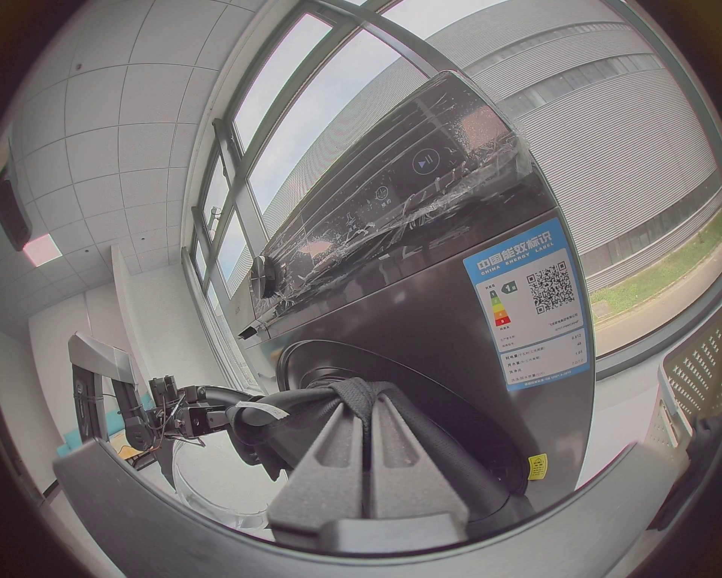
Q1. hey which is further back, the spot at 320,204 or the spot at 524,185
A1. The spot at 320,204.

Q2. I need to know: is the spot at 446,228 over 50 mm from the camera? (yes/no)
A2. Yes.

Q3. whether the spot at 382,341 is farther from the viewer than the spot at 251,152
(yes/no)
A3. No.

Q4. Is the spot at 303,374 nearer than 200 mm to the camera or not? (yes/no)
A4. No.

Q5. Not the pixel distance, the real one: how far is the spot at 382,341 from the spot at 251,152, in millimetres? A rough figure will do.
A5. About 1761 mm.

Q6. From where this photo was taken, how far away is the spot at 388,288, in millimetres? A rough figure will do.
A6. About 156 mm.

